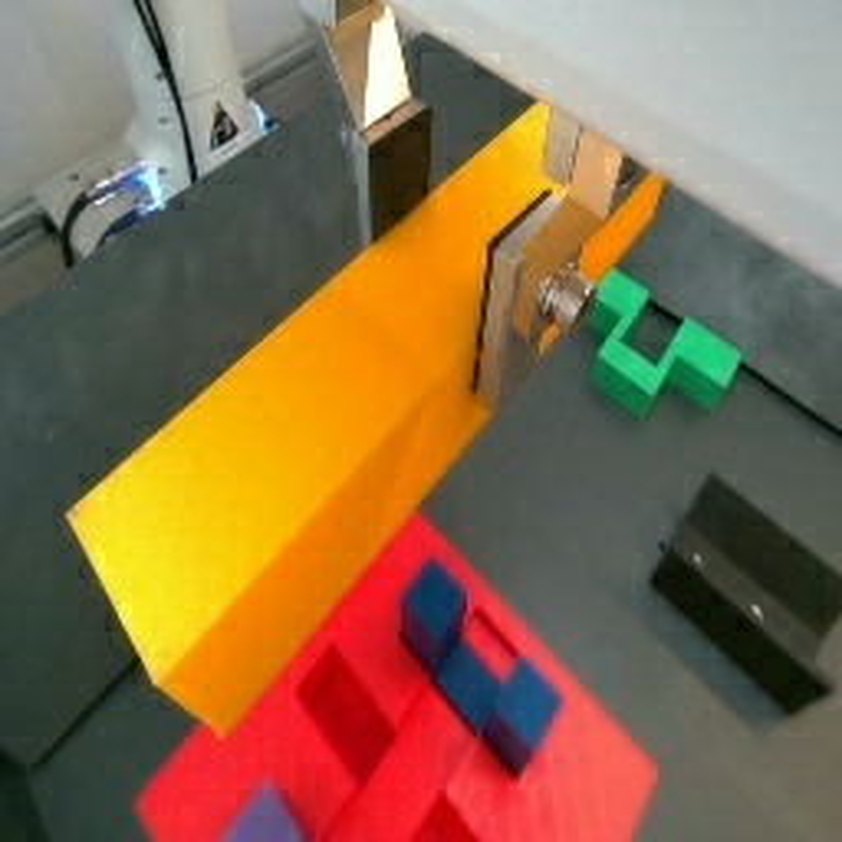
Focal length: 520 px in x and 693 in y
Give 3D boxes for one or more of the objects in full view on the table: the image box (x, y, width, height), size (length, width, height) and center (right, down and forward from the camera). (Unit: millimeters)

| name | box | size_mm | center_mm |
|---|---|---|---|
| green zigzag block | [589, 270, 151, 148] | [144, 102, 31] | [233, -45, 530] |

